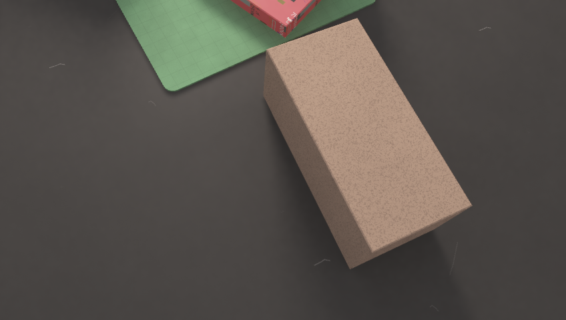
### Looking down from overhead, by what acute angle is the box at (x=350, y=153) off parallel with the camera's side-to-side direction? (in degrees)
65

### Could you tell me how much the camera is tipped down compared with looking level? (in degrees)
68

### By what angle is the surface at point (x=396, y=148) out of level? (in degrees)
0

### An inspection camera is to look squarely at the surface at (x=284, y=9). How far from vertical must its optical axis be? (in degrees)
0

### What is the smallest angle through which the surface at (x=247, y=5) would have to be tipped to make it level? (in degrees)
89

